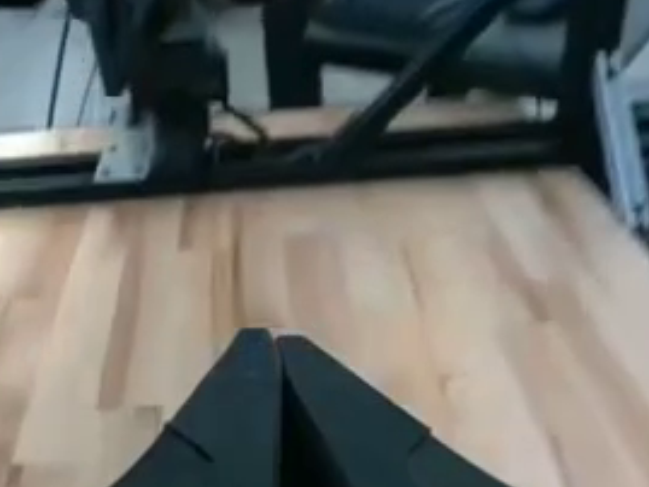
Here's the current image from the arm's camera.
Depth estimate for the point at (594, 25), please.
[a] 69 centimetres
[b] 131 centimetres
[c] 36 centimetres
a
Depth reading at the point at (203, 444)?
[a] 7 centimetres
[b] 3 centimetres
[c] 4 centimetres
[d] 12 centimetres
a
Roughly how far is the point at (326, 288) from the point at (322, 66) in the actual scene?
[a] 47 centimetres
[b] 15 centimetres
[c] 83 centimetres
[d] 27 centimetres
a
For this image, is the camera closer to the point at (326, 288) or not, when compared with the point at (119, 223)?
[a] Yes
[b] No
a
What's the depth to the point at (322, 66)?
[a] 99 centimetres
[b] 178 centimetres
a
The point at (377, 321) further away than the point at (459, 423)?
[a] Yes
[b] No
a
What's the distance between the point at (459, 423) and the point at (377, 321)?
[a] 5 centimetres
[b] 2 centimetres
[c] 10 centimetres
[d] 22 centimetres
c
